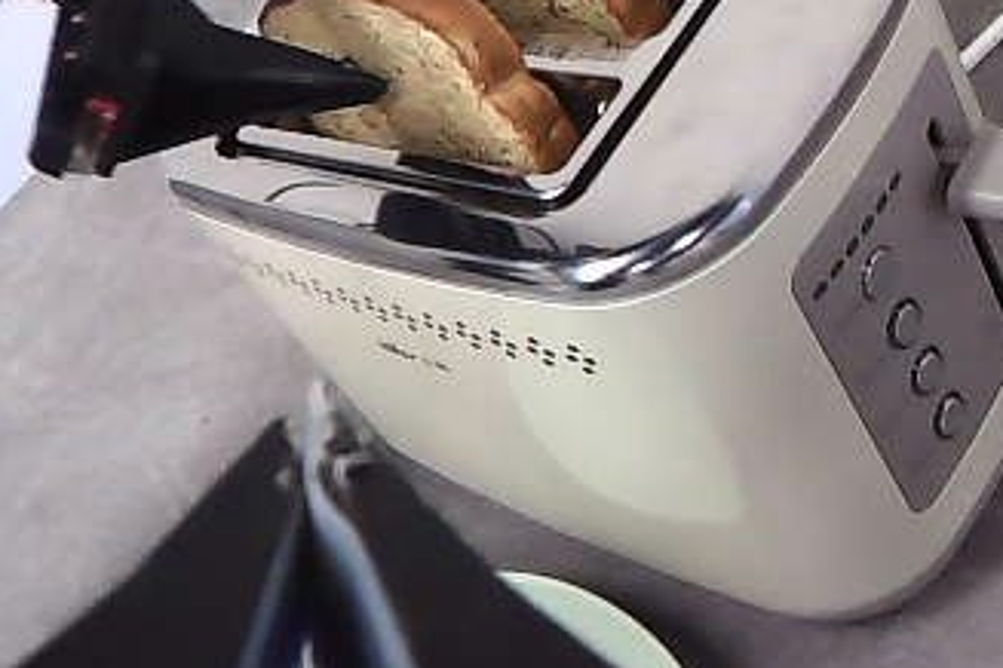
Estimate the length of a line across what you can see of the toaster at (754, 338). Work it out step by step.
True size: about 19.6 cm
Edge pixels: (532, 50), (934, 572)
Apparent size = sqrt((934 - 532)^2 + (572 - 50)^2) = 659 px
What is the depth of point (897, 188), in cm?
36.6
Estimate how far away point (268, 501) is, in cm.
10.8
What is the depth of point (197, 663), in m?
0.085
